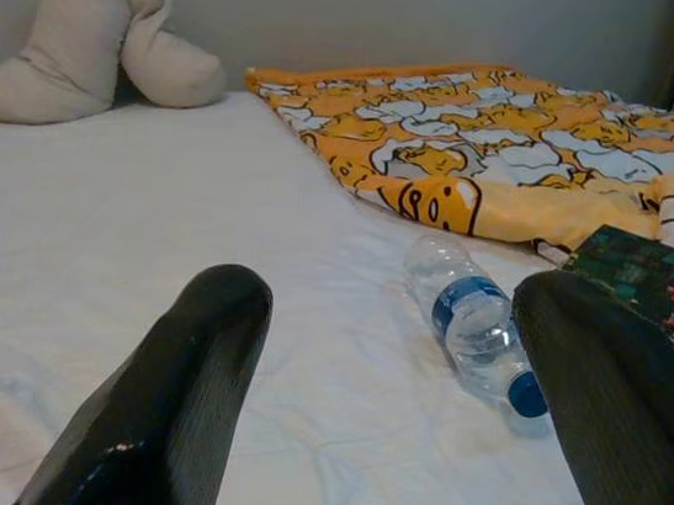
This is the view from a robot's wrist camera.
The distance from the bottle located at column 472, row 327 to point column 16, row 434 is 322 millimetres.
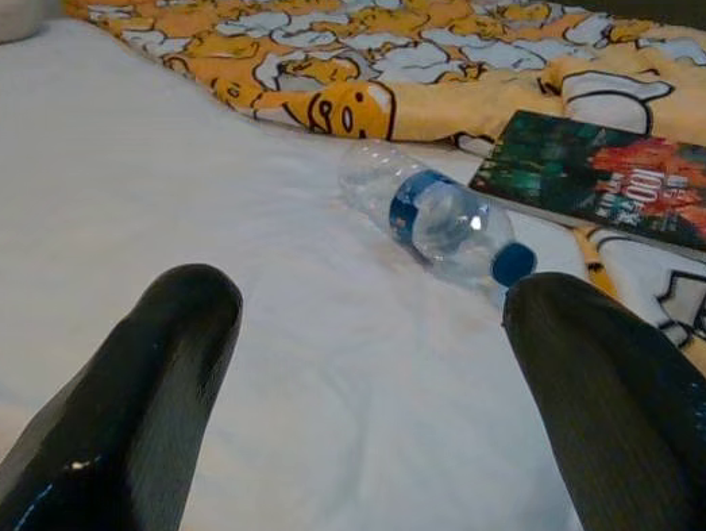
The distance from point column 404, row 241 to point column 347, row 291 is 71 millimetres.
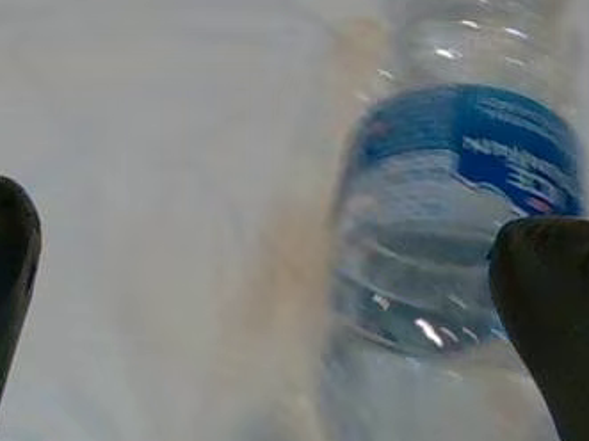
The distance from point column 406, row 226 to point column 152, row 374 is 92 millimetres.
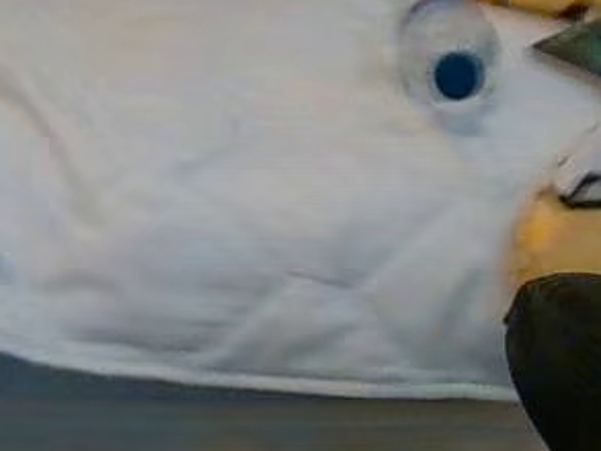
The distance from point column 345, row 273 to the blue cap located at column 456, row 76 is 152 millimetres.
